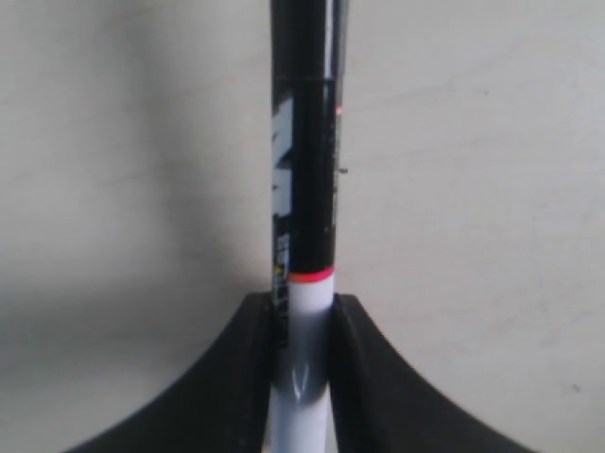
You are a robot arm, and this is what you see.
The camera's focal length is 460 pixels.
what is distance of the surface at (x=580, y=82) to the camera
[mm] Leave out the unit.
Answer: 120
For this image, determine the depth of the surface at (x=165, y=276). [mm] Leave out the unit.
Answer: 129
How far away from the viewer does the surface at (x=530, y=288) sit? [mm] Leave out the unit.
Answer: 134
